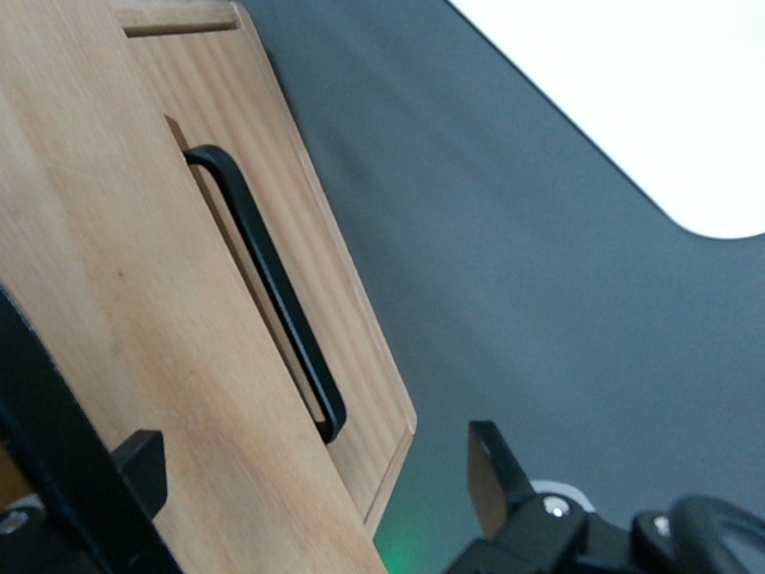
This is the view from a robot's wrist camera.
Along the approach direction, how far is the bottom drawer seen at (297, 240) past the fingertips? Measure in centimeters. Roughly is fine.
Approximately 18 centimeters
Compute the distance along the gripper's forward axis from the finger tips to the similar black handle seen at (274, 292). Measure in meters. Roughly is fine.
Approximately 0.09 meters
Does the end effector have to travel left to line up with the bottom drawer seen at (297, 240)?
Yes
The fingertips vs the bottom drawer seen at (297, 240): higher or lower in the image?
Lower
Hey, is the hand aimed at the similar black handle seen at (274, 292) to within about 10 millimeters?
No
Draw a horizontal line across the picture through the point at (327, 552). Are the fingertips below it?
No
